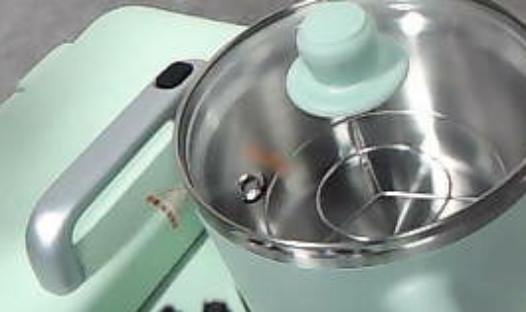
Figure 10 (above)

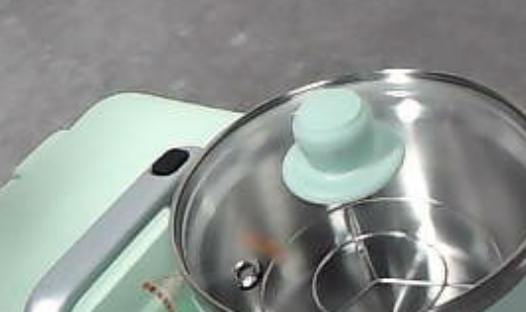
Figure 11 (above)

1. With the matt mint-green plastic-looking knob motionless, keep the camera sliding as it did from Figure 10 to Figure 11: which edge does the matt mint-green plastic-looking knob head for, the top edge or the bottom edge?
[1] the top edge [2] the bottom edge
[2]
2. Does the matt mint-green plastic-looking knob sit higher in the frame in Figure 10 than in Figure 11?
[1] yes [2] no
[1]
